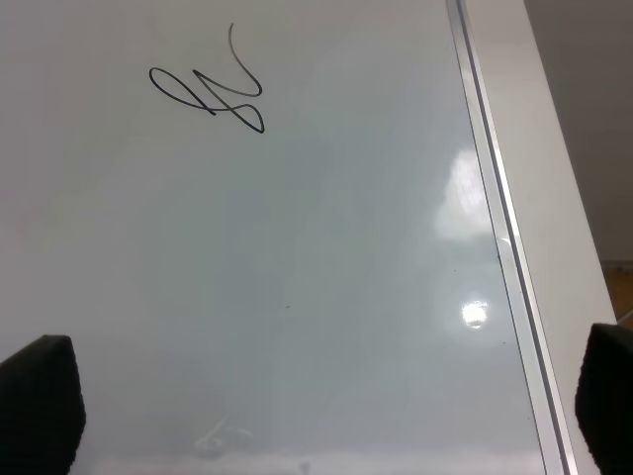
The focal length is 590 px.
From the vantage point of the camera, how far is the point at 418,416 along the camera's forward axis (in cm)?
35.5

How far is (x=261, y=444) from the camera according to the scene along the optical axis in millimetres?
340

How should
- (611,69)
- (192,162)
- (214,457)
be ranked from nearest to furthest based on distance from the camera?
(214,457) < (192,162) < (611,69)

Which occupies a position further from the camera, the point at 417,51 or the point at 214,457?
the point at 417,51

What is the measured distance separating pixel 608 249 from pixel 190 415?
43.68 inches

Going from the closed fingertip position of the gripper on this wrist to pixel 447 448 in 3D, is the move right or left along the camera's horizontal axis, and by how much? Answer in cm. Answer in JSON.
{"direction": "right", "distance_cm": 7.2}

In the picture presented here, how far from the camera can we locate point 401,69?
1.722 feet

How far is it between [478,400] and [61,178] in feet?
1.061

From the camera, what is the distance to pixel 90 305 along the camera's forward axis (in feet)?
1.260

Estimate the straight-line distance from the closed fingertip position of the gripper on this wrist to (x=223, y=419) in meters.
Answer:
0.246

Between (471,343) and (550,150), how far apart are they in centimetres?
19.5

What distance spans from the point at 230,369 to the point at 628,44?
0.717 m

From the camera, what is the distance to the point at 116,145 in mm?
454

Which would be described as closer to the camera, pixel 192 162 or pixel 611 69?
pixel 192 162

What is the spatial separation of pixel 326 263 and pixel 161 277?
11.2 cm

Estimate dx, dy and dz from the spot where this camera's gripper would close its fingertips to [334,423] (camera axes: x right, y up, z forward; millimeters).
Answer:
(7, -76, 230)

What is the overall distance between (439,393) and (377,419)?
4.3 cm

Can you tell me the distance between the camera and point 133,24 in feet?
1.746

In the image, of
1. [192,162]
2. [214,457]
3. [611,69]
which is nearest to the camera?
[214,457]

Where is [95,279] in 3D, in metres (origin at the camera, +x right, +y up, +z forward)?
(-0.144, -0.025, 0.395)

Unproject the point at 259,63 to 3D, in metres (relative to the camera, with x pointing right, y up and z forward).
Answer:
(-0.047, 0.153, 0.516)

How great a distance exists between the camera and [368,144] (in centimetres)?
47.5

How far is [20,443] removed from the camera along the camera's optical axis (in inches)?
3.42

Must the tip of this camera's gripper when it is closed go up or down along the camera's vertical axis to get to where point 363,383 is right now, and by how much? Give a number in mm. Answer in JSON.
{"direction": "down", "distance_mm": 56}

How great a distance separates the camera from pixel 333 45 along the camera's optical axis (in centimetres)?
53.7

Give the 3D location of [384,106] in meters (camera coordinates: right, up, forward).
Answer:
(0.058, 0.113, 0.499)

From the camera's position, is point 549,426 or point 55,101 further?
point 55,101
